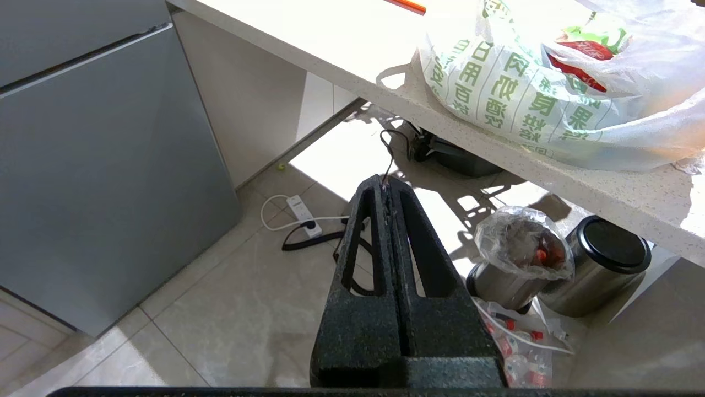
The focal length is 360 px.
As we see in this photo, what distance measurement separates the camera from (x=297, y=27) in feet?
2.301

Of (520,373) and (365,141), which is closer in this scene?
(520,373)

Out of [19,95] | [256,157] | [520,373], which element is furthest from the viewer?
[256,157]

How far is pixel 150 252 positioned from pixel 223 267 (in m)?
0.259

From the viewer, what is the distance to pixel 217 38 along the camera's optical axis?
1.020 m

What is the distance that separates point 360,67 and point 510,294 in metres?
0.839

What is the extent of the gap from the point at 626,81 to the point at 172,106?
3.158 feet

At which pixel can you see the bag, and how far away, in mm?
(523, 82), 404 mm

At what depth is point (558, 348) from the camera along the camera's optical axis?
3.628 ft

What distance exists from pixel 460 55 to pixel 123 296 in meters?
1.215

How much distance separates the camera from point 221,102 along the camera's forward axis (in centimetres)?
115.7

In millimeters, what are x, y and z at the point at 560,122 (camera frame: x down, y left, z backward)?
(-88, -228, -398)

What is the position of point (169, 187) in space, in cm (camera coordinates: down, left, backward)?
(-4.1, 55.1, -106.7)

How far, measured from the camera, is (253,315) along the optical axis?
3.964ft

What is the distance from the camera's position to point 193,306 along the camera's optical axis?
1229 millimetres

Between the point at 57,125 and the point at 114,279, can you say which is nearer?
the point at 57,125

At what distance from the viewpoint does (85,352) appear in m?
1.151

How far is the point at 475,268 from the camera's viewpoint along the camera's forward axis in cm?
127.4
